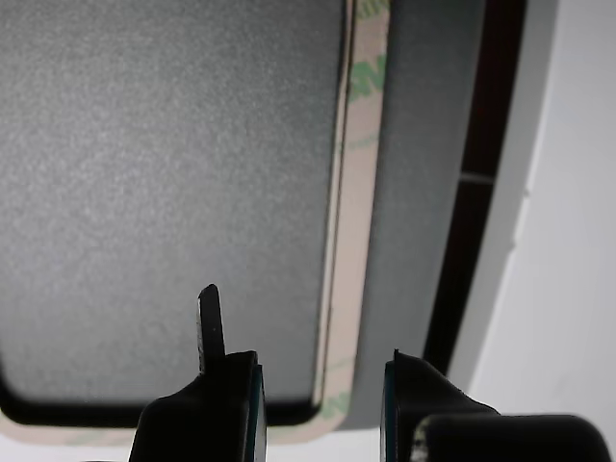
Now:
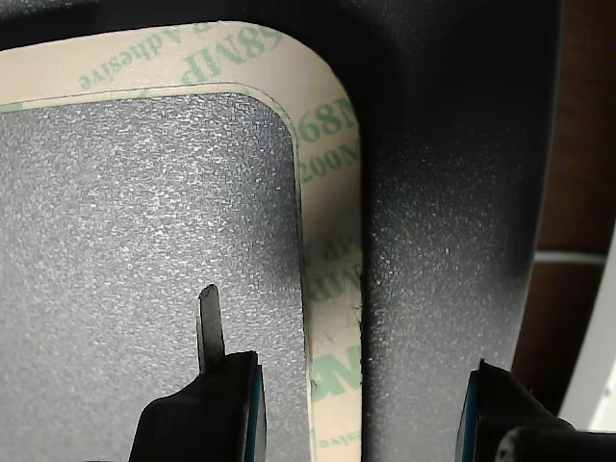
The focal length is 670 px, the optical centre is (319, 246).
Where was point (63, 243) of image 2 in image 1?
out of view
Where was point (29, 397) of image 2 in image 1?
[96, 143]
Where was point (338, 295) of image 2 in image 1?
[376, 18]
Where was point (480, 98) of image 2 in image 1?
out of view
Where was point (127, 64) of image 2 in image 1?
out of view
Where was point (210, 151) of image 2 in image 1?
out of view
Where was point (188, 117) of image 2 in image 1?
out of view
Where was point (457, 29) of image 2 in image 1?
out of view
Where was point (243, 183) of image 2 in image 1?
out of view
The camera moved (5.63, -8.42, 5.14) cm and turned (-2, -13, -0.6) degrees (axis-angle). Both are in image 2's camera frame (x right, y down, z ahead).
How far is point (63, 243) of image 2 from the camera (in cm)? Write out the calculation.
Match in image 1: out of view, so can't triangulate
Estimated depth ≈ 13.8 cm
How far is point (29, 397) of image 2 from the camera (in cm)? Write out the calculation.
Match in image 1: (96, 143)
Lens distortion: too large to triangulate
Estimated depth ≈ 16.5 cm
